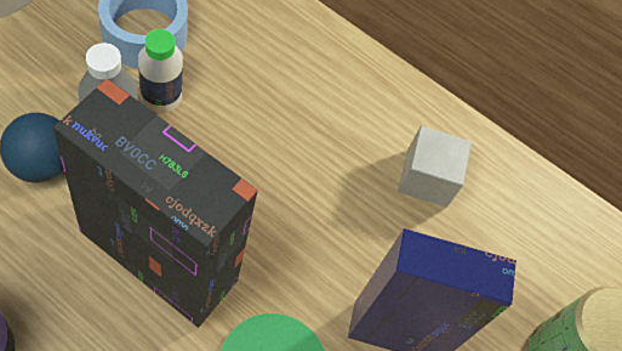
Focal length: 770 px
| camera-nearest of the spot at pixel <477, 97> and the spot at pixel <437, 140> | spot at pixel <437, 140> |
| 3D distance between the spot at pixel <477, 97> and the block at <434, 166> (cm) | 43.1 |
| range to the spot at pixel <291, 345> (cm) | 73.8 |
| sensor-to-block at <434, 166> distance (cm) | 79.3 |
| the spot at pixel <160, 33> depth (from camera) (cm) | 76.0 |
